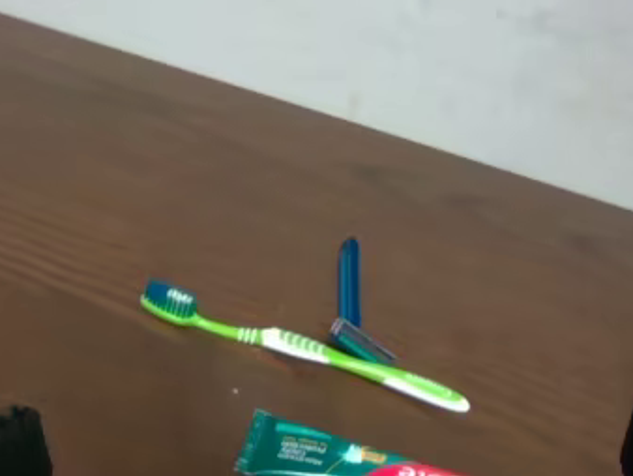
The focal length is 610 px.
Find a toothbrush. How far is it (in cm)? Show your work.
Pixel: (169, 300)
Opposite edges: (145, 294), (464, 412)
Apparent size = sqrt((464 - 145)^2 + (412 - 294)^2) = 340 px
Actual size: about 18.4 cm
Depth = focal length * actual size / apparent size = 610 * 18.4 / 340 = 33.0 cm
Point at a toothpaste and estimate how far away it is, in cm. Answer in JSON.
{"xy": [293, 454], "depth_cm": 26.8}
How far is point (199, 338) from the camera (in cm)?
32.6
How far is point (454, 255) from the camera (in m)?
0.458
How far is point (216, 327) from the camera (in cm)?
33.3
